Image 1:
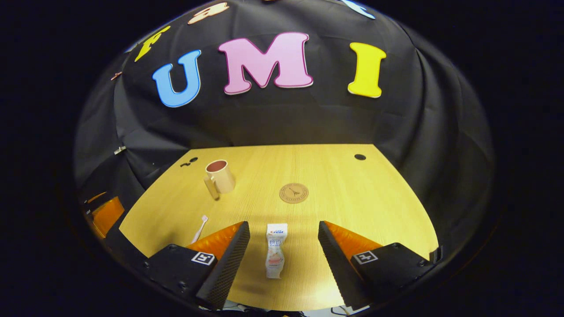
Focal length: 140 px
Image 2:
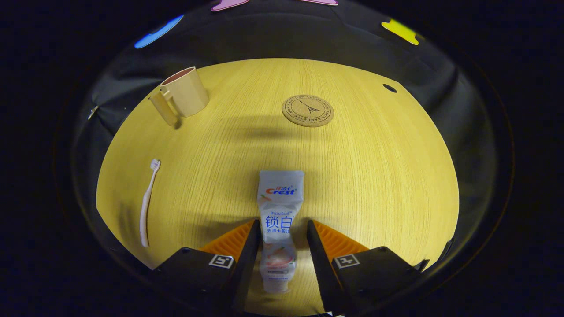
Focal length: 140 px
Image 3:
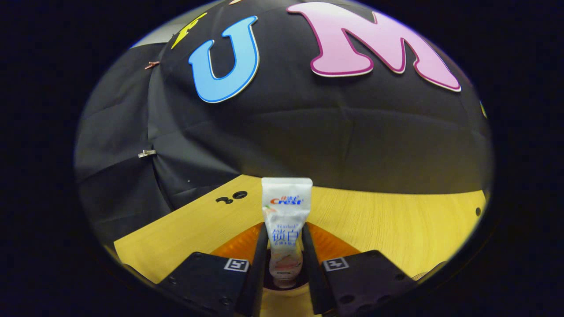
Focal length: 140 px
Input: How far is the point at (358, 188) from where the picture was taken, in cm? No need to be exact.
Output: 35
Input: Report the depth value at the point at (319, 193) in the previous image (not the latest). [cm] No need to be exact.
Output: 16
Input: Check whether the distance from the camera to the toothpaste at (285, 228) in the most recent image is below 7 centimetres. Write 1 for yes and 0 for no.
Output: 0
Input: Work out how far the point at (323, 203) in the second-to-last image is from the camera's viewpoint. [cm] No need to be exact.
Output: 15
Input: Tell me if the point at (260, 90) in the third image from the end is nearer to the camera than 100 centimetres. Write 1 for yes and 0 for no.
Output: 1
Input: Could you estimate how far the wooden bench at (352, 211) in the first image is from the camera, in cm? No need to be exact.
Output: 32
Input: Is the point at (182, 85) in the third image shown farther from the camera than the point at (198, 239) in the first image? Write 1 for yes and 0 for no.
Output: 1
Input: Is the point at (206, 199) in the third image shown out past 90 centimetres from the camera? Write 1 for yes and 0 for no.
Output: 0
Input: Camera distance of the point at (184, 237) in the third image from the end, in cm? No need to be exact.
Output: 26
